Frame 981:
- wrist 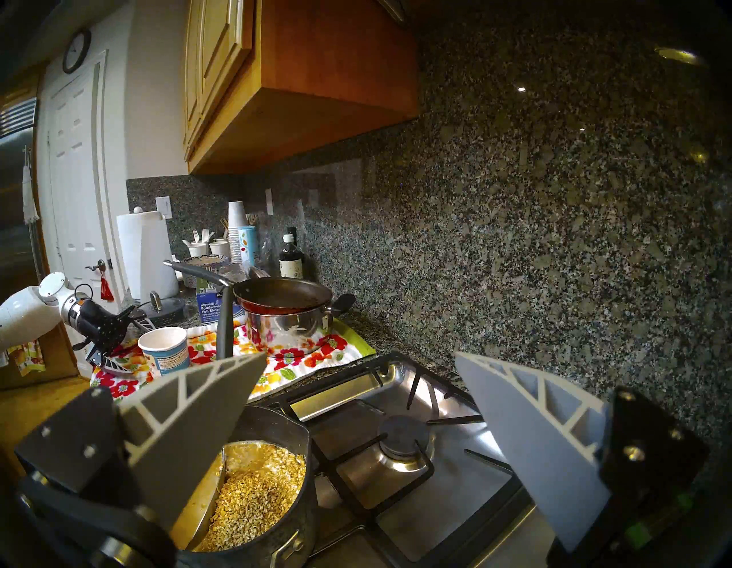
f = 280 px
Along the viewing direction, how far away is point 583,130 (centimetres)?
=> 27 cm
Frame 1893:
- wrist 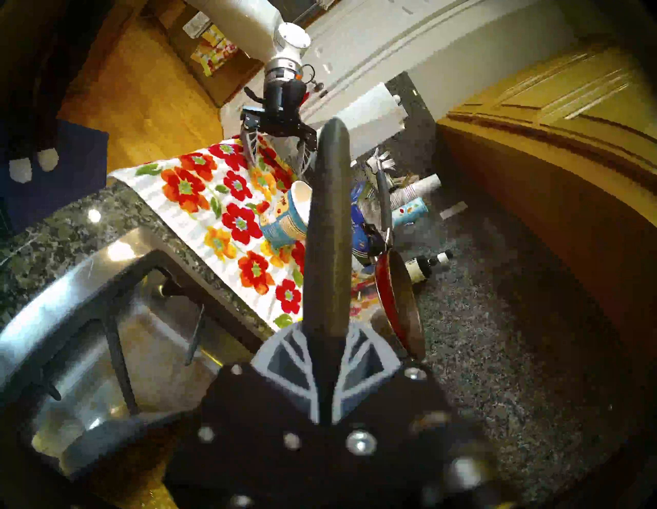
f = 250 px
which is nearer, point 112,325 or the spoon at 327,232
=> The spoon at 327,232
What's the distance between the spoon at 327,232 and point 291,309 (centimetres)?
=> 29 cm
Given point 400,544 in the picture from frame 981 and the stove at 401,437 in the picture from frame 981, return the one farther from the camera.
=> The stove at 401,437 in the picture from frame 981
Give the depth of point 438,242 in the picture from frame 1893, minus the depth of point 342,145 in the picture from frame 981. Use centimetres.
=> 24 cm
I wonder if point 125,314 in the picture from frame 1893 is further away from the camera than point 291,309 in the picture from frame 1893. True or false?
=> False
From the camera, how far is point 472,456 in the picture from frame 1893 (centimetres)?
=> 4 cm
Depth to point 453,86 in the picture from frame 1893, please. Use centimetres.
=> 117 cm
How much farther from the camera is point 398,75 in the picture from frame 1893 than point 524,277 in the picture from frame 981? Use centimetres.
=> 81 cm
